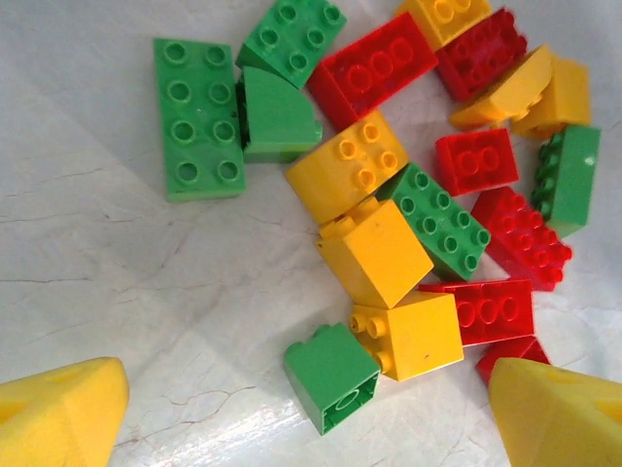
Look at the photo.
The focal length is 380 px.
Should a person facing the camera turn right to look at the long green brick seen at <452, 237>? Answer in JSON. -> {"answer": "no"}
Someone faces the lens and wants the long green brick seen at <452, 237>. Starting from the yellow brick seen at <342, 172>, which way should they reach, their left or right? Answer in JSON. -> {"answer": "left"}
